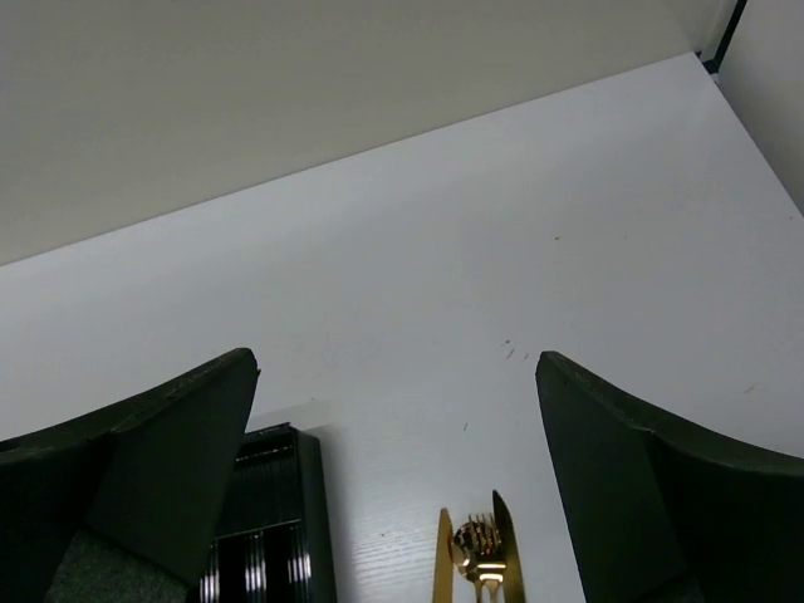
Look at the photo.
what depth is the knife at 511,584 at
Answer in a sentence.
Answer: I'd estimate 38.4 cm.
how far left-right is the knife at 511,584 relative to the hand
Tell me briefly.
Answer: About 8.4 cm right, I think.
